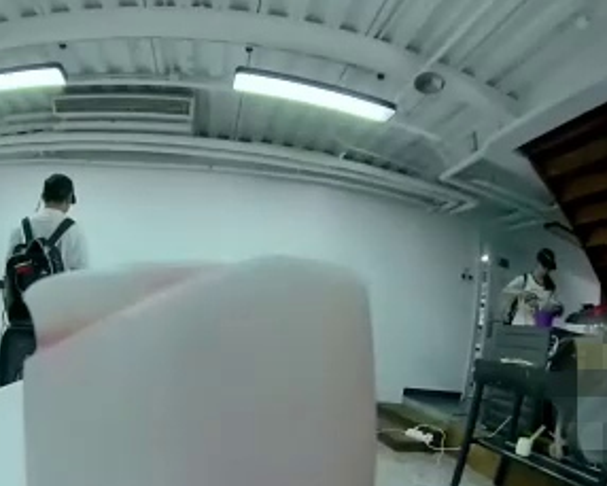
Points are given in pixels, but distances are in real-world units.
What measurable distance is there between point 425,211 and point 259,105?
2.245 m

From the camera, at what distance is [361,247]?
3679 mm

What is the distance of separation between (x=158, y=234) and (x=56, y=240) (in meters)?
1.691

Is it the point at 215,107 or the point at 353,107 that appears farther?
the point at 215,107

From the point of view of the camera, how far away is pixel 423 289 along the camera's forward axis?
151.26 inches

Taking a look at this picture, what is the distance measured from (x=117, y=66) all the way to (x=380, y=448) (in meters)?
3.728

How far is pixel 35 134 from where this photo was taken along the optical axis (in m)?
2.425

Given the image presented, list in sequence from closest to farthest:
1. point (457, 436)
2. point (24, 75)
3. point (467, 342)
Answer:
point (24, 75), point (457, 436), point (467, 342)

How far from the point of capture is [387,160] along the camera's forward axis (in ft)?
12.249

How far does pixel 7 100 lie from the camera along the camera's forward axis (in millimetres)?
2262

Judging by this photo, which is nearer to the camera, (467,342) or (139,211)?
(139,211)

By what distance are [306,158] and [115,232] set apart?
1.961 meters

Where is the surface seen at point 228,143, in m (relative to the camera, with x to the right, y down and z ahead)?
(-0.632, -0.916, 2.948)

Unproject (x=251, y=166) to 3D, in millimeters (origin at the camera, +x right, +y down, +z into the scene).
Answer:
(-498, -785, 3379)

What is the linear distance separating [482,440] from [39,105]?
4485 millimetres

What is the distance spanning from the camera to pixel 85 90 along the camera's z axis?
7.702ft

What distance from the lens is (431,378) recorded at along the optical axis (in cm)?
367.3

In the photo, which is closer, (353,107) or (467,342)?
(353,107)

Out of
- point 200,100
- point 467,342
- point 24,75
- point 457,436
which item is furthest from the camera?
point 467,342

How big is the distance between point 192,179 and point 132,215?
70.8 cm

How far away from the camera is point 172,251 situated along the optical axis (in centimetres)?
300.6

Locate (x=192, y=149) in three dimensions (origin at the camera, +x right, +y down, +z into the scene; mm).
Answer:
(-961, -894, 2919)

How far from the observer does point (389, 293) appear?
367.5cm
